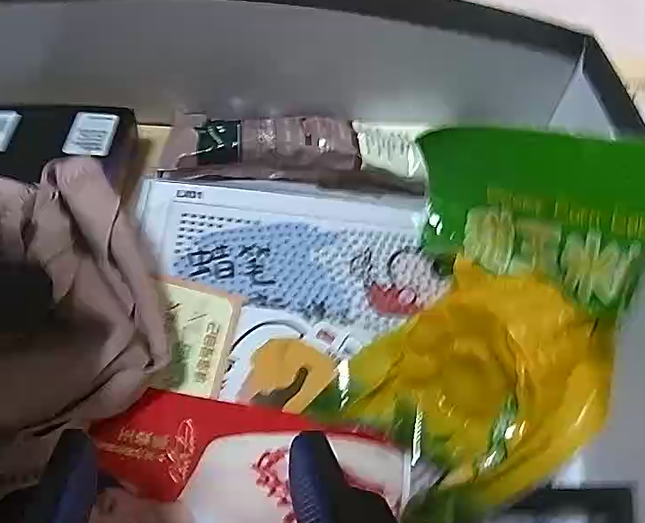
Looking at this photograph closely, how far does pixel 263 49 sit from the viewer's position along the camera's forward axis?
20.9 cm

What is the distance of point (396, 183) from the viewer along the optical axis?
0.721ft

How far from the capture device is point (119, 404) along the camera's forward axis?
144mm

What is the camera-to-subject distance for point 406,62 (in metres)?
0.215

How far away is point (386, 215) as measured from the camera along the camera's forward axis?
0.211 m

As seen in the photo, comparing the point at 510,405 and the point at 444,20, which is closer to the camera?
the point at 510,405

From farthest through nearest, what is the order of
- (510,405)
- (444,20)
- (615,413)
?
(444,20) → (615,413) → (510,405)

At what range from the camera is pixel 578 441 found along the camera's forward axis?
0.143m

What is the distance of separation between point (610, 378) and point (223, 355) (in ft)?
0.393

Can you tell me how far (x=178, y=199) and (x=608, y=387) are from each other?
0.528ft

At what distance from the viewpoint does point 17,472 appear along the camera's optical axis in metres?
0.126

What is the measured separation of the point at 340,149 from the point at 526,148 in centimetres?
7.7

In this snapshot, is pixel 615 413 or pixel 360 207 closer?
pixel 615 413

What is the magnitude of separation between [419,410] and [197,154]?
0.125 meters

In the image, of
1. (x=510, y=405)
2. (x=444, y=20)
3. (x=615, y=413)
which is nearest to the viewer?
(x=510, y=405)

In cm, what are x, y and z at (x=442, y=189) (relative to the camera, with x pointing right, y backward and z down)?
(4.5, -20.2, -2.6)

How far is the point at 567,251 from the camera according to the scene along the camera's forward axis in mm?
169

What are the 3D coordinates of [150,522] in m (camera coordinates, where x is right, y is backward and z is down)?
(-0.044, -0.132, 0.071)

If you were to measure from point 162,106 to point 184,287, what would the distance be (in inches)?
3.68

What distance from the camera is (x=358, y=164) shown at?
0.220 metres

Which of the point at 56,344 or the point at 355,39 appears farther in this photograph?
the point at 355,39

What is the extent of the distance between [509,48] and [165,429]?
0.191 meters

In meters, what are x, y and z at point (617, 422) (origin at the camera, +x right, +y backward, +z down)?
(0.103, -0.164, 0.051)
